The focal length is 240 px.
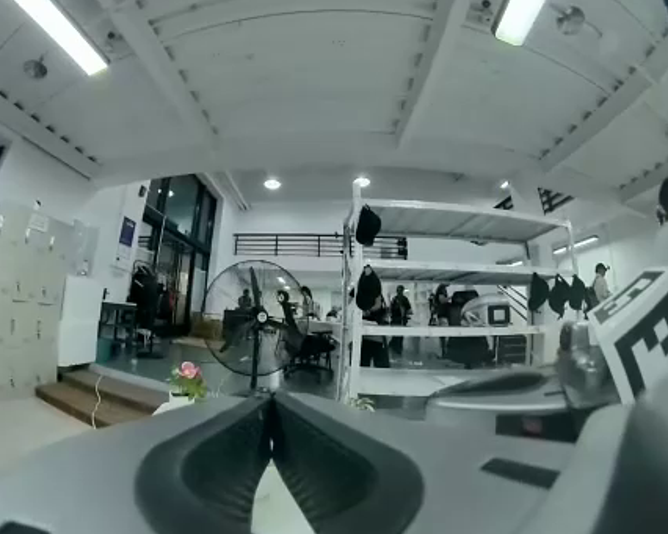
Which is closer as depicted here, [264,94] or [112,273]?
[264,94]

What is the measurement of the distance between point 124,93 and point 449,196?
7558mm

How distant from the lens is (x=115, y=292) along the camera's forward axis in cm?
251.7

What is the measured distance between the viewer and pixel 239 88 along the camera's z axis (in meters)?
1.63

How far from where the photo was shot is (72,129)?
1.36 m

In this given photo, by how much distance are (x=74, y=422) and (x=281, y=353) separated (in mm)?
1874

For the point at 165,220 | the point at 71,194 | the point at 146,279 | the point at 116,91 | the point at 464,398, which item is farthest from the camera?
the point at 165,220

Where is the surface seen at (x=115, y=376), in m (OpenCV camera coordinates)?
(-2.283, 1.211, 1.686)

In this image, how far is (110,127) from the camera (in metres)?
1.57

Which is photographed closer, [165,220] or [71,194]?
[71,194]

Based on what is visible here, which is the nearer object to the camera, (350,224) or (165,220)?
(350,224)

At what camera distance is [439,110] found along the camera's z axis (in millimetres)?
2007

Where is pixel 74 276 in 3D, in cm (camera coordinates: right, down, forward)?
(-284.9, 7.1, 164.1)

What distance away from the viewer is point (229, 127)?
206.2cm

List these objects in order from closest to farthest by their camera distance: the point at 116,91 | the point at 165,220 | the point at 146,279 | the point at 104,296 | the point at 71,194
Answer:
the point at 116,91, the point at 71,194, the point at 104,296, the point at 146,279, the point at 165,220

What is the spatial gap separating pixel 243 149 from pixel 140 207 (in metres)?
2.46

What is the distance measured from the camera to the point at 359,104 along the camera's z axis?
6.439 feet

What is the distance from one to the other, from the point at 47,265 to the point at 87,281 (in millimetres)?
549

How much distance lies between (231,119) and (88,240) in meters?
2.28

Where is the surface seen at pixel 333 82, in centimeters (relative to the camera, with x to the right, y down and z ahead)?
(7.2, -150.6, 170.7)

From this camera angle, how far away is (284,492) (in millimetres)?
314

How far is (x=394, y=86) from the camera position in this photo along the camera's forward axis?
1777mm

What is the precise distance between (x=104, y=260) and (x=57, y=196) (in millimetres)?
1122
